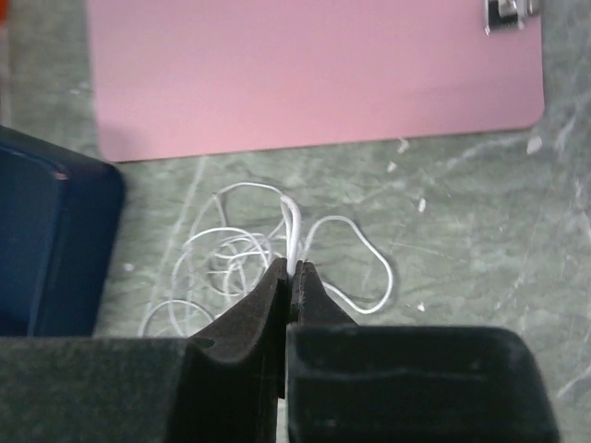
Prompt: Can you tell how far the surface at (128, 29) is from the camera?
Response: 30.2 centimetres

Prompt: Depth estimate for the surface at (387, 272), please.
Response: 26.6 centimetres

Prompt: Compute the depth of the surface at (398, 20) in camera coordinates.
Response: 25.1 centimetres

